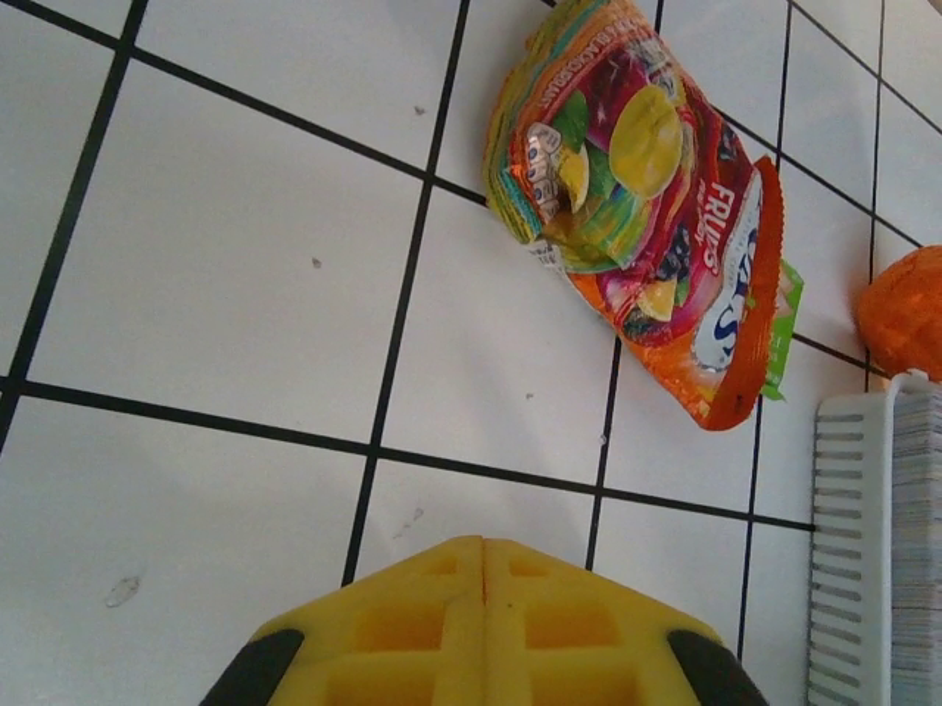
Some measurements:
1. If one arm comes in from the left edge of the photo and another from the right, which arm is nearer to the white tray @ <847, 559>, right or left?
Right
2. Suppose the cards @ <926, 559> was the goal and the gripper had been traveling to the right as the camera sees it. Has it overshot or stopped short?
Stopped short
